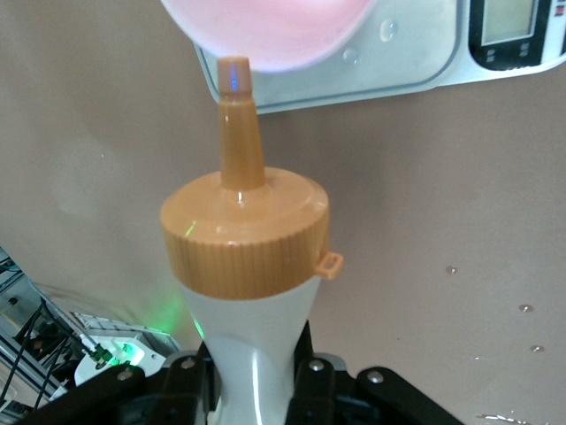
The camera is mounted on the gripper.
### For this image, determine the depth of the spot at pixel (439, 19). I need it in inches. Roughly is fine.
6in

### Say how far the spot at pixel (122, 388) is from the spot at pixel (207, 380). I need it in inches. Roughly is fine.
1in

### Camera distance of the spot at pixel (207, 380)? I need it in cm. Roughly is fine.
12cm

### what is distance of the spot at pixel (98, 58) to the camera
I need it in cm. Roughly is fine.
27cm

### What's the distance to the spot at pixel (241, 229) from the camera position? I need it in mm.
91mm

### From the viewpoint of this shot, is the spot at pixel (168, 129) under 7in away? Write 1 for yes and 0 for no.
0

